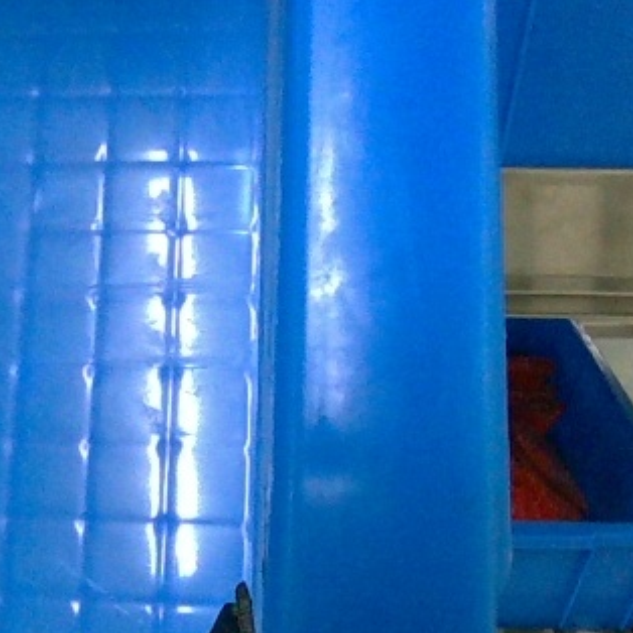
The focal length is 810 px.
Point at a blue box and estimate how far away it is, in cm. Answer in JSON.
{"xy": [587, 575], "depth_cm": 83.8}
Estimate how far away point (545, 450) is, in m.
1.012
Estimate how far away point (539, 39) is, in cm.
39.3
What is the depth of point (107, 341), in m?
0.227
